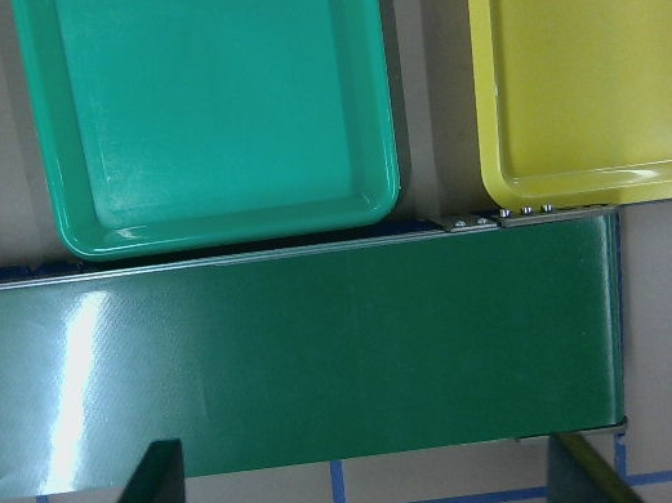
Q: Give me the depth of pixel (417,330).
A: around 40.9 cm
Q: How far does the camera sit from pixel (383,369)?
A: around 41.4 cm
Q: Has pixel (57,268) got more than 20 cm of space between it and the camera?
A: yes
